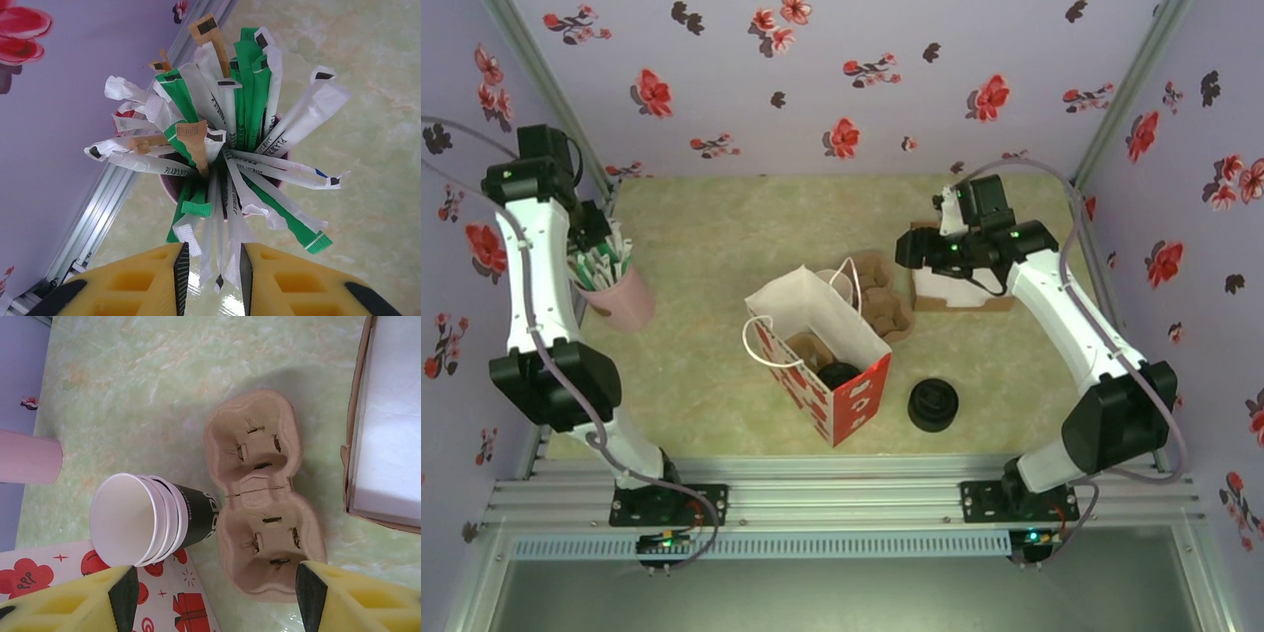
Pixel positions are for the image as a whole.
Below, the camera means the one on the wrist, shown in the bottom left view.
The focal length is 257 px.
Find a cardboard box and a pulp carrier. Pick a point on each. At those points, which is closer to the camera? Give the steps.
Cardboard box: pixel (349, 454), depth ≈ 23.3 cm
Pulp carrier: pixel (263, 481), depth ≈ 25.8 cm
Compare the depths: 23.3 < 25.8
Closer: cardboard box
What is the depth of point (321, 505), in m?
0.282
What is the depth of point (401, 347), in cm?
23.9
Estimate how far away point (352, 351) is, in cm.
28.2
